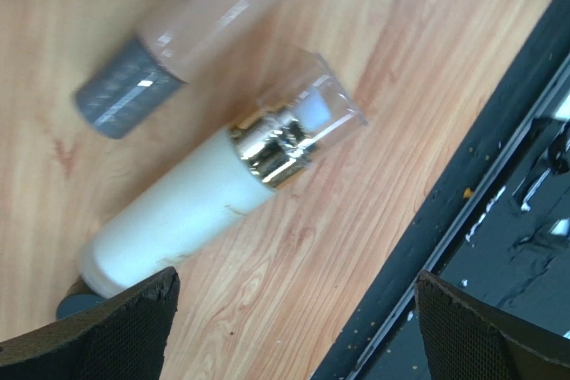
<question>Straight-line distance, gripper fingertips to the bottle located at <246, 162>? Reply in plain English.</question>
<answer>The bottle located at <246, 162> is 67 mm away.</answer>
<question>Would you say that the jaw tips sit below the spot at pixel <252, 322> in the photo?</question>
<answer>No.</answer>
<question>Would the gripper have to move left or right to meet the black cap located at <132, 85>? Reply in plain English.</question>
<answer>I'd say left.</answer>
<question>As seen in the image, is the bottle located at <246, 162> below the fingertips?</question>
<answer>No.</answer>
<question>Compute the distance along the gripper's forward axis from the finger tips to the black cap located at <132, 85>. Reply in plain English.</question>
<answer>It's 80 mm.</answer>
